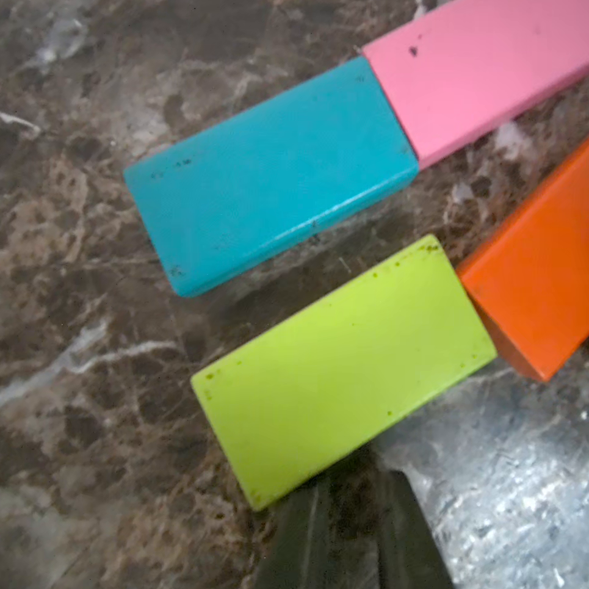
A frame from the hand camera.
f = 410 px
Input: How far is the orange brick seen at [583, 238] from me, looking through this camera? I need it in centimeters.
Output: 9.5cm
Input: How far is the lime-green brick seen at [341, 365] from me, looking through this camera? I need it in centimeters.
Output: 8.9cm
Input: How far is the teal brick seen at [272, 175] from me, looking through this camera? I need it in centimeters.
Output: 9.1cm
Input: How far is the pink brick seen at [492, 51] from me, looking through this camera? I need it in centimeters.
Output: 9.8cm
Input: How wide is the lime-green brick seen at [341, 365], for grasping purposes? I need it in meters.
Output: 0.030m
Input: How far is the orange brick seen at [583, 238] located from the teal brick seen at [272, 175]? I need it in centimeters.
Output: 7.3cm
